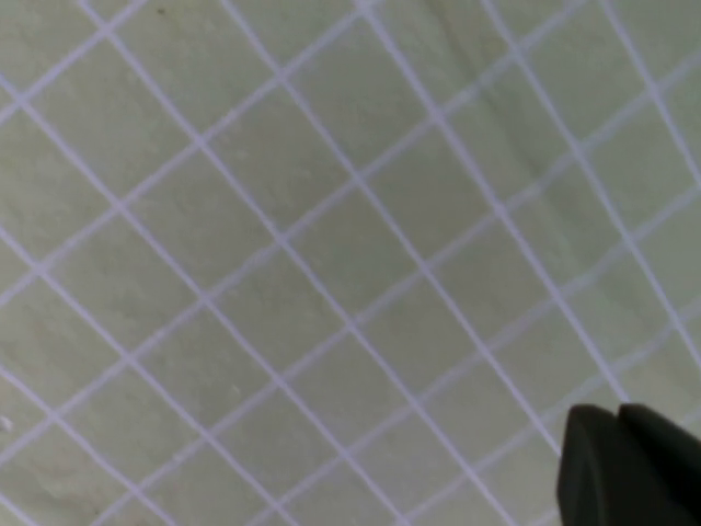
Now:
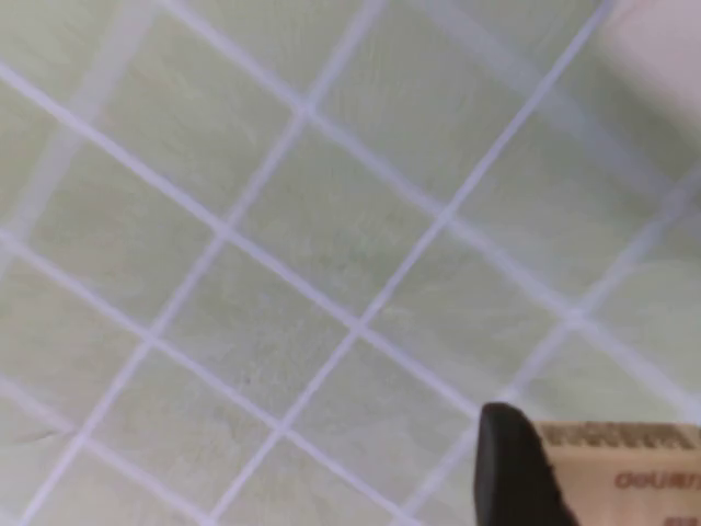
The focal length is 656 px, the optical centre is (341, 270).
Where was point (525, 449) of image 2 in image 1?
on the gripper
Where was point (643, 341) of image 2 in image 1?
out of view
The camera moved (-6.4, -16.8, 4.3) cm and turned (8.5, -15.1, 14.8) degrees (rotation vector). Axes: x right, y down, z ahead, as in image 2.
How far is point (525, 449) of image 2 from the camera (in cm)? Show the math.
Same point in image 1: it moves with the camera, so can't triangulate
Estimated depth ≈ 9.6 cm
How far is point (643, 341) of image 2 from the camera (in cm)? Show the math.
Same point in image 1: out of view, so can't triangulate
Estimated depth ≈ 20.2 cm
